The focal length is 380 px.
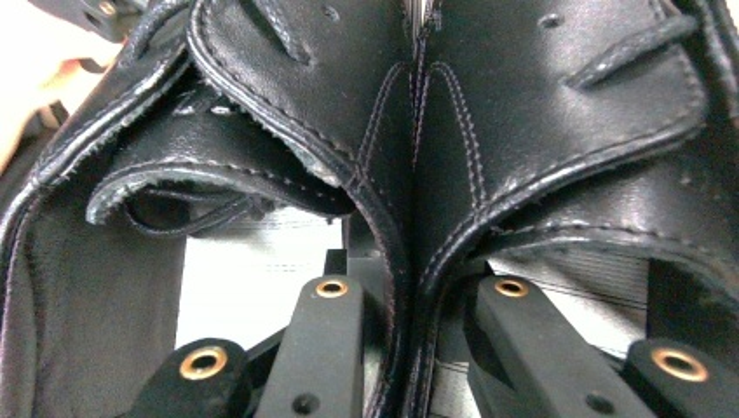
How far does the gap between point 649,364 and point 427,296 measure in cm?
3.8

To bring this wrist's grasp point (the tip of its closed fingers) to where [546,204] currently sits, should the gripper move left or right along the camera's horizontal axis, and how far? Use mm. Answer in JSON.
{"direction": "right", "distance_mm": 23}

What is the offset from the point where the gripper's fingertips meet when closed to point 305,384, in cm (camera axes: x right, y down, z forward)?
(-1.8, 1.6, -6.0)

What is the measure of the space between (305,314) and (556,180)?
0.049 meters

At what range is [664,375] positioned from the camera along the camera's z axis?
5.5cm

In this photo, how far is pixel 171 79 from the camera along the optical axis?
2.77 inches

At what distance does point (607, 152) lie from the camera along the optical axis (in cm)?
6.1

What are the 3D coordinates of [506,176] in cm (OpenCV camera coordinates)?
(2.6, -0.6, 7.0)

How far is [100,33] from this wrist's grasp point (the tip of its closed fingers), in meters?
0.208

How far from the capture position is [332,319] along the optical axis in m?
0.066

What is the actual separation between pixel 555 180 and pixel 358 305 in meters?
0.041

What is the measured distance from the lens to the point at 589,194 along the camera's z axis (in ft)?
0.209

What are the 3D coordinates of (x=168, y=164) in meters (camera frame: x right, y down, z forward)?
(-0.036, -0.008, 0.068)

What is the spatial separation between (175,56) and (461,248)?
0.212ft

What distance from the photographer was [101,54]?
10.04 inches

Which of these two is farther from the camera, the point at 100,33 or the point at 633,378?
the point at 100,33

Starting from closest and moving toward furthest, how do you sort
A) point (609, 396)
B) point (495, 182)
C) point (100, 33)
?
1. point (609, 396)
2. point (495, 182)
3. point (100, 33)

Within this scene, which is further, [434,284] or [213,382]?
[434,284]

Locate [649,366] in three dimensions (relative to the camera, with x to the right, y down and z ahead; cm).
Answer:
(4.2, 2.4, 5.6)

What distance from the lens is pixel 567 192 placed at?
6.6 centimetres

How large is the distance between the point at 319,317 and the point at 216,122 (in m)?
0.041

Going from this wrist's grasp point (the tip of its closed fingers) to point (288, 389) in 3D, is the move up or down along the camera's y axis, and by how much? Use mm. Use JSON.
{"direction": "down", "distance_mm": 16}

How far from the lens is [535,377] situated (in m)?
0.053

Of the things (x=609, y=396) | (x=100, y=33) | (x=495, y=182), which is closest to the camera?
(x=609, y=396)

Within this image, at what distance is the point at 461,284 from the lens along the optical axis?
3.41 inches
